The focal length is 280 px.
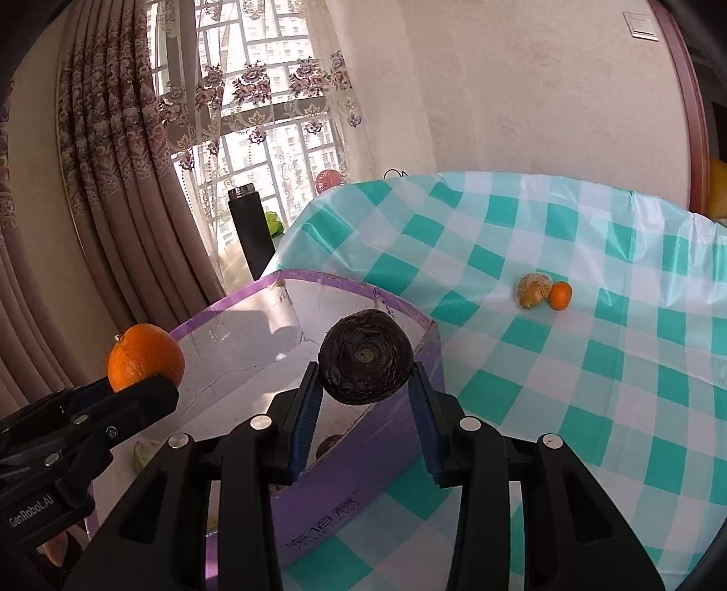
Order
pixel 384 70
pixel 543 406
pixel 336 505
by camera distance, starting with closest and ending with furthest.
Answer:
pixel 336 505 → pixel 543 406 → pixel 384 70

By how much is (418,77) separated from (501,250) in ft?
2.17

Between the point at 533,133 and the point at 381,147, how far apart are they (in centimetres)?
57.5

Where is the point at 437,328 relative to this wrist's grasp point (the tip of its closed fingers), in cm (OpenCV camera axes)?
(4.9, -1.8, 6.3)

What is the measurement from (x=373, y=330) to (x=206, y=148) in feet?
3.26

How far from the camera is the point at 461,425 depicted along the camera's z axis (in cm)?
7.8

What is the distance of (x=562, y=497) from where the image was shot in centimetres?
4.4

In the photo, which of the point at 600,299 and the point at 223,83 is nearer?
the point at 600,299

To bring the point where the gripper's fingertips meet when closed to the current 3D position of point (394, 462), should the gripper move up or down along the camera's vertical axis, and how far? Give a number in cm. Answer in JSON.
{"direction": "down", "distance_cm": 8.5}

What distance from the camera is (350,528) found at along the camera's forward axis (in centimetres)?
17.3

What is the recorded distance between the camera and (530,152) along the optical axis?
71.1 cm

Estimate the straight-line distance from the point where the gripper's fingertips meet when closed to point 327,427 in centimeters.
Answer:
17.6

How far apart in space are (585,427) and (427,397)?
0.747 feet

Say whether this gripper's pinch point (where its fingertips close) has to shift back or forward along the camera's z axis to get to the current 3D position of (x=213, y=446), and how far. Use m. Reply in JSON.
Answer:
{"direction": "back", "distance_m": 0.057}

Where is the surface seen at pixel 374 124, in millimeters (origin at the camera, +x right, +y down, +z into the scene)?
(33, -695, 944)

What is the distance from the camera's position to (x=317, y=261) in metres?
0.39

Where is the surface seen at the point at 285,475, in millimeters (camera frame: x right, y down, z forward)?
(-23, 49, 66)

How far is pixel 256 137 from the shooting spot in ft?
2.88

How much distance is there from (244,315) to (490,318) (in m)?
0.34

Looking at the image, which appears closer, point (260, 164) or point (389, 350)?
point (389, 350)

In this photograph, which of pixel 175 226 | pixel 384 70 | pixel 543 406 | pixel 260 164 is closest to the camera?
pixel 543 406

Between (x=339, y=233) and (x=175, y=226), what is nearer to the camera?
(x=339, y=233)

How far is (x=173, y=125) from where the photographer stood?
2.021 feet

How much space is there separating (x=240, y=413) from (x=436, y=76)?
1.04m

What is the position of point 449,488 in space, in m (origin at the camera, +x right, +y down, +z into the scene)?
(0.070, 0.155, 0.188)

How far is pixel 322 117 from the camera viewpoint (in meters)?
0.96

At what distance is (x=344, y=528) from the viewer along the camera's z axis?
0.572ft
